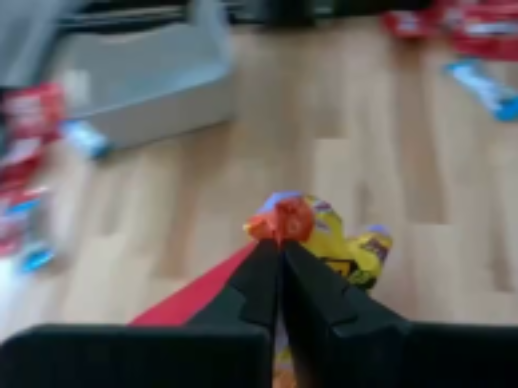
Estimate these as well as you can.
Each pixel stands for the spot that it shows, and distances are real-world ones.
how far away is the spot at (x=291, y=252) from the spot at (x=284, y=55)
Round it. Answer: About 17 inches apart.
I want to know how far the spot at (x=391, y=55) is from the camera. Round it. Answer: I'd estimate 18 inches.
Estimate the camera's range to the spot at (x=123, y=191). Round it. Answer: 17 inches or so.
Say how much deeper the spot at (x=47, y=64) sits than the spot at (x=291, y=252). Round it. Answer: Roughly 17 inches farther from the camera.
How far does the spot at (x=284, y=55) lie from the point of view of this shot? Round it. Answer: About 19 inches.
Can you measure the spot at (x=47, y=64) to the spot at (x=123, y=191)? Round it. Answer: They're about 11 inches apart.
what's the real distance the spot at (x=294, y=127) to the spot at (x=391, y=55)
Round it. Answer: About 6 inches, straight-line.
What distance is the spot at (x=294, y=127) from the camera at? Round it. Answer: Close to 17 inches.
